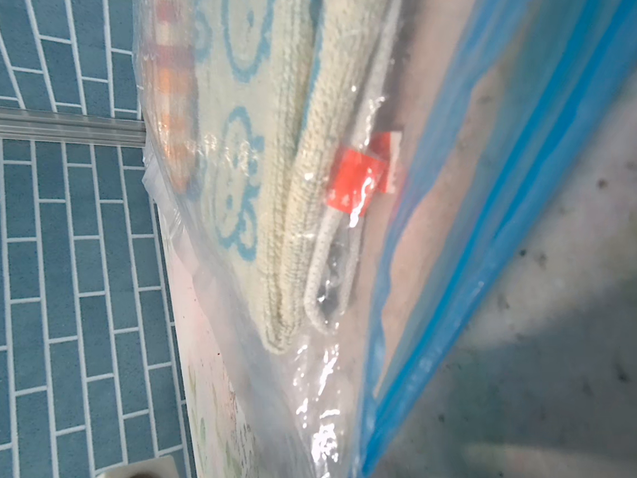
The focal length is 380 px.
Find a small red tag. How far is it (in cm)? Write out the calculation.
Position in the image: (360, 170)
Endpoints: (345, 213), (365, 154)
Apparent span = √((365 − 345)² + (213 − 154)²) = 62 px
Physical span ≈ 1.7 cm
Depth = focal length × physical span ÷ apparent span = 380 × 1.7 ÷ 62 = 10.4 cm
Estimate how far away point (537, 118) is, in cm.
6.8
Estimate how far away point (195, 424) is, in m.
0.487
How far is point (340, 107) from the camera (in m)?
0.101
